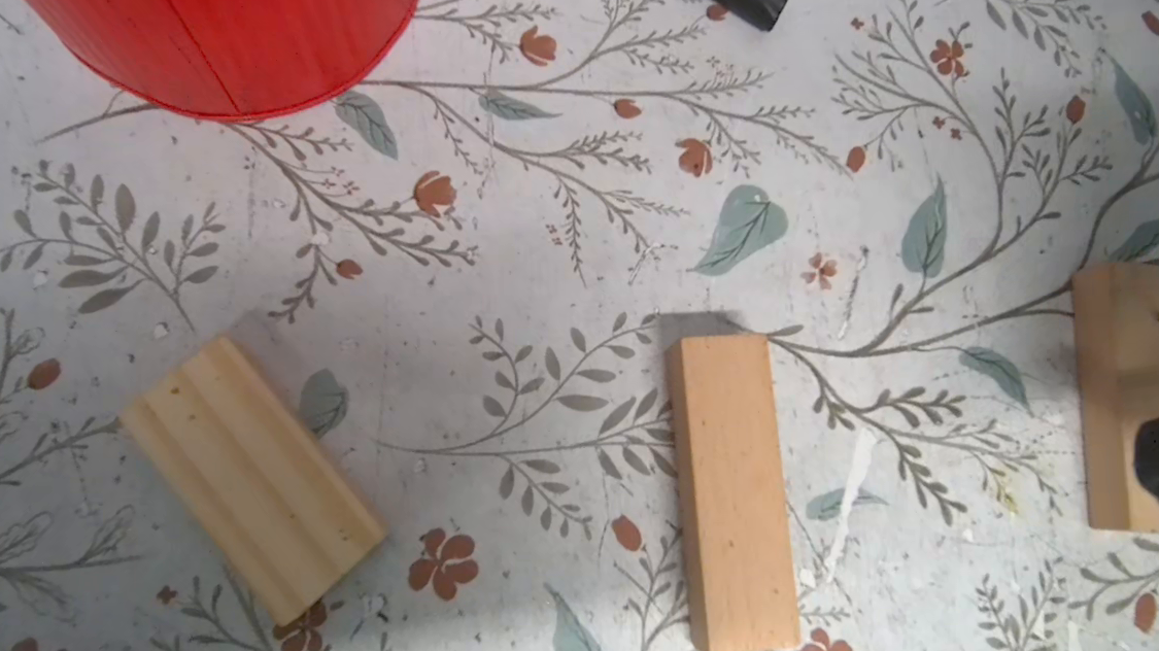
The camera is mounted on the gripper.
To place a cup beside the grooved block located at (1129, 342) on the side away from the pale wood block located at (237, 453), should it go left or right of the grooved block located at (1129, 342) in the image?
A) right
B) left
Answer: A
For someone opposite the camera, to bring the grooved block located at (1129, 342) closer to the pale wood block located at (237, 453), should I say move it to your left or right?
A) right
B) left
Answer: A
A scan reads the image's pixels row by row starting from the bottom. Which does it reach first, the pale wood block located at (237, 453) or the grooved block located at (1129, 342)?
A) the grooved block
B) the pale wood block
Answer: B
